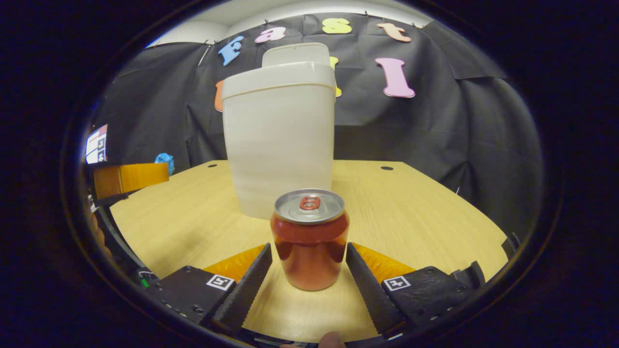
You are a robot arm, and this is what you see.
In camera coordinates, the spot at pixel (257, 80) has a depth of 18.0 centimetres.
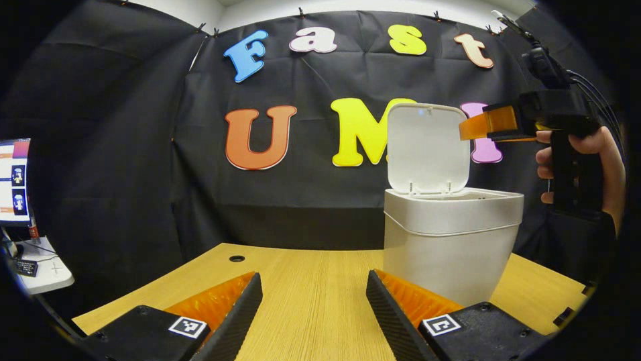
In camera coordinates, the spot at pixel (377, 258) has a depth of 62.3 centimetres.
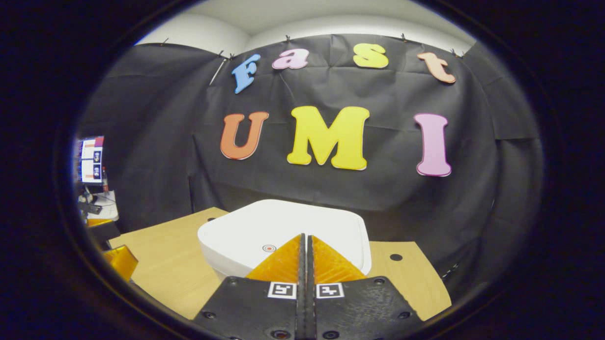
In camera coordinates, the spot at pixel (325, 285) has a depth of 6.1 centimetres.
